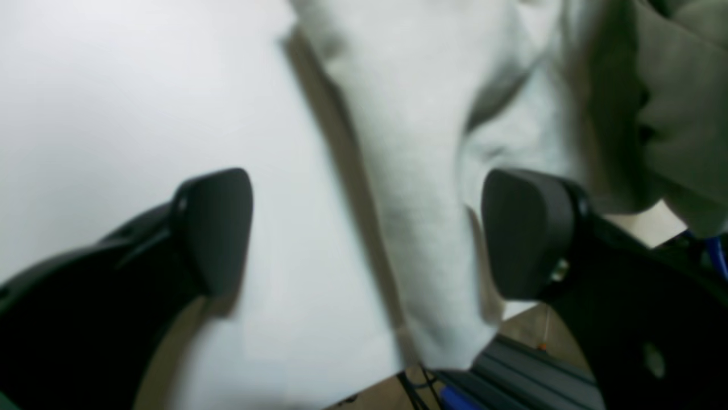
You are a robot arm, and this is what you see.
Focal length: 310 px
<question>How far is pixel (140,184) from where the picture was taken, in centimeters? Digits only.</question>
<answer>9.7</answer>
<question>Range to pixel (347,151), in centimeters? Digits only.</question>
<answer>12.9</answer>
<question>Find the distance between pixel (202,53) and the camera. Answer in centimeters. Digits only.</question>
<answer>10.5</answer>
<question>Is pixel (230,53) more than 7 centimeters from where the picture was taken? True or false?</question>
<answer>True</answer>
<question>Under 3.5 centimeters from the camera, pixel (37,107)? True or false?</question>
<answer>False</answer>
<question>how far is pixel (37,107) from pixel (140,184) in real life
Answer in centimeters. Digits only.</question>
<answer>3.3</answer>
